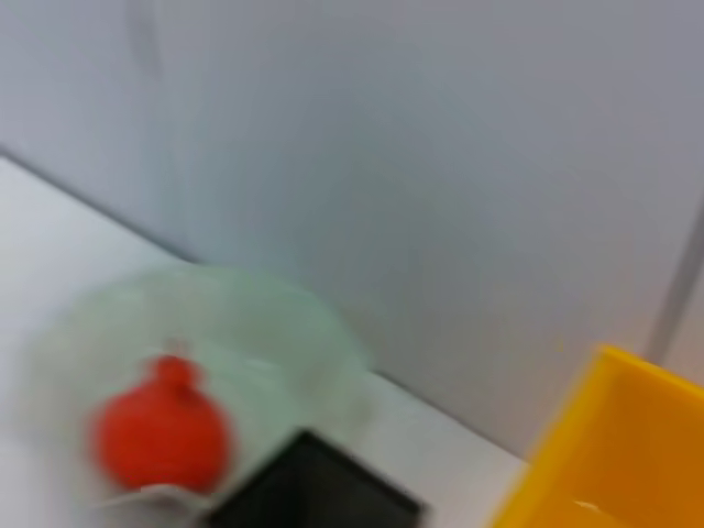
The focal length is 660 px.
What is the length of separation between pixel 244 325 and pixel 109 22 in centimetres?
25.8

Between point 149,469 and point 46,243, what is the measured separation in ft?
1.046

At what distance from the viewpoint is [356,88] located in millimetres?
410

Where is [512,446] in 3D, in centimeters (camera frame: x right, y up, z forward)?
(10.6, -12.6, 46.7)

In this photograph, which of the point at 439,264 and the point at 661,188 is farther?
the point at 439,264

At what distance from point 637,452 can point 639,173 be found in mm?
158

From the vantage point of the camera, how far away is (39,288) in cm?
55.8

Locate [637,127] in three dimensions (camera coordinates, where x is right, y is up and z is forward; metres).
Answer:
(0.133, 0.067, 0.323)

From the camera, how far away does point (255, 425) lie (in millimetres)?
459

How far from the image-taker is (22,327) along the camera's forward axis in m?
0.520

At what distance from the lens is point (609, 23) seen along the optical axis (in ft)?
1.016

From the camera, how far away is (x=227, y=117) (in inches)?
19.39

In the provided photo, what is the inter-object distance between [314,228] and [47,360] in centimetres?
19.8

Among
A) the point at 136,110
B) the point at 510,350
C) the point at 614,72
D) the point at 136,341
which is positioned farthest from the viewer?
the point at 136,110

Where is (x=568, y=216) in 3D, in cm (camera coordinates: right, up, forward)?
(11.4, 2.7, 36.5)

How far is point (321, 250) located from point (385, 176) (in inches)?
3.72

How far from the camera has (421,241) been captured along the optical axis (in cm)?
43.4

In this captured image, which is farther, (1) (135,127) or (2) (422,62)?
(1) (135,127)

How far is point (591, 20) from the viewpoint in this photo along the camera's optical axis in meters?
0.314

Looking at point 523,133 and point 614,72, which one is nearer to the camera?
point 614,72

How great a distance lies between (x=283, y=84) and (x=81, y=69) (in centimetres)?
23.2

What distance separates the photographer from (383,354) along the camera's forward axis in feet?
1.671

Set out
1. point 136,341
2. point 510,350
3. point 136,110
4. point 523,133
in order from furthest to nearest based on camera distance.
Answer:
point 136,110 > point 136,341 > point 510,350 > point 523,133
